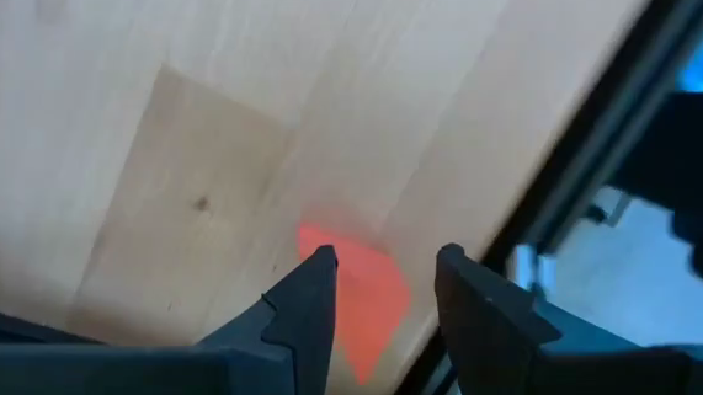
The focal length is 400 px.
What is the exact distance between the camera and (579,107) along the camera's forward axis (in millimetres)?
158

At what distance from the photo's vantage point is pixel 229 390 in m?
0.036

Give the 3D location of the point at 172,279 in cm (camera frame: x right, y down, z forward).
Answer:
(-6.7, 3.1, 14.7)

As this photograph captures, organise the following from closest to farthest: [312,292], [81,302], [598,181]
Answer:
[312,292]
[81,302]
[598,181]

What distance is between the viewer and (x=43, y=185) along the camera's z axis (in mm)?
125

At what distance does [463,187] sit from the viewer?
159 millimetres

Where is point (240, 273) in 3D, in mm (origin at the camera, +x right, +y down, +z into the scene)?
(-43, 29, 152)

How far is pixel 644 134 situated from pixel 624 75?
1.04 inches

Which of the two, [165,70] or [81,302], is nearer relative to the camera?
[165,70]

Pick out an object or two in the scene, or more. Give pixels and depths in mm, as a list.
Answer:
- red block (358,304): 168 mm

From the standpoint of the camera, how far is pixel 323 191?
0.147 meters

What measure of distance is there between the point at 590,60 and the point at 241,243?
0.148m

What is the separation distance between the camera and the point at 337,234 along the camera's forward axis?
15.5 centimetres

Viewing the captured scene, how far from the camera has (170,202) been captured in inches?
5.36

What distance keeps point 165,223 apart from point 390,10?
10.5 centimetres

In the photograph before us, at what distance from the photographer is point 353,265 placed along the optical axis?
161mm

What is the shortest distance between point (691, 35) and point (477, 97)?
0.285ft

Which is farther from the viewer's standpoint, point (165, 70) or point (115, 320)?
point (115, 320)
